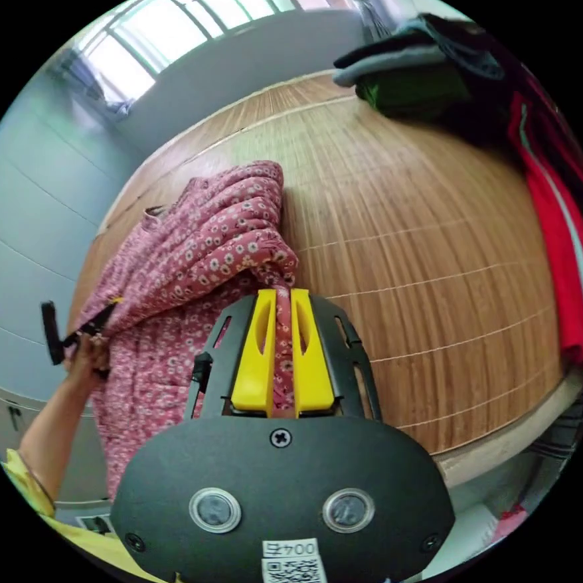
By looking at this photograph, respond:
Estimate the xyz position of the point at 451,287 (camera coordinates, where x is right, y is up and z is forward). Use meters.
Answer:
(0.171, 0.006, 0.155)

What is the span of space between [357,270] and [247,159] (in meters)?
0.388

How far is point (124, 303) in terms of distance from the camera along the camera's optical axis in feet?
0.747

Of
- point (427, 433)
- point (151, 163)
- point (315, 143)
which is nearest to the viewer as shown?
point (427, 433)

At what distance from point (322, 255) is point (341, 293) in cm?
5.5

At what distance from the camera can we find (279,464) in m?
0.036

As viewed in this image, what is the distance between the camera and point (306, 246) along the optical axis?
0.762 feet

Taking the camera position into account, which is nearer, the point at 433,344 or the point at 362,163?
the point at 433,344

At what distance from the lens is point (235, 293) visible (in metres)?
0.208

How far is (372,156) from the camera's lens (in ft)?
0.846

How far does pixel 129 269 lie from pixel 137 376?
25.8 centimetres

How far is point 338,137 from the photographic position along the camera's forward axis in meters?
0.307

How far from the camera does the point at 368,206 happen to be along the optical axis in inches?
8.91

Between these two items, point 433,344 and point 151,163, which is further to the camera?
point 151,163

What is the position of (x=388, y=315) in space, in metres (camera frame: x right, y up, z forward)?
(0.098, -0.024, 0.171)

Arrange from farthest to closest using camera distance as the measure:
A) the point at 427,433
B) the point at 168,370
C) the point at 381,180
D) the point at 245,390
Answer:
the point at 381,180
the point at 168,370
the point at 427,433
the point at 245,390

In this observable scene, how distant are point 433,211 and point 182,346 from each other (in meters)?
0.366

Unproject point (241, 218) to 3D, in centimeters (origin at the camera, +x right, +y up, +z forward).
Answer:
(-5.1, 7.5, 17.8)

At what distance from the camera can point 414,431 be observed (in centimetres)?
12.0

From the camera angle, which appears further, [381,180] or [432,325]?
[381,180]

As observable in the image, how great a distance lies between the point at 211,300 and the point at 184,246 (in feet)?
0.237

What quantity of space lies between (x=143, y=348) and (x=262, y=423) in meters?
0.295

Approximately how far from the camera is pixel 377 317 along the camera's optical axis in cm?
17.4
